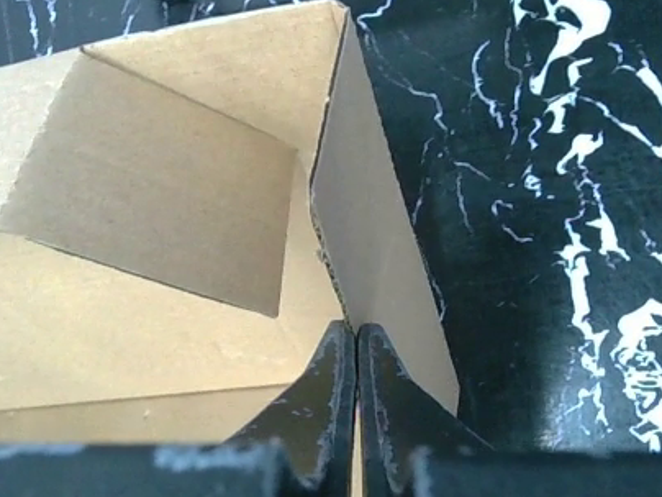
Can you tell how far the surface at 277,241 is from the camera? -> 16.5 centimetres.
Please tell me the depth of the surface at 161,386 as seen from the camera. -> 29.8 centimetres.
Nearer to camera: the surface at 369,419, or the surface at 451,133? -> The surface at 369,419.
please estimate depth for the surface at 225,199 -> 15.9 centimetres.
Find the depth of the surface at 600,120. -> 27.1 centimetres.
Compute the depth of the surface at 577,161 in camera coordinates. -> 27.2 centimetres.
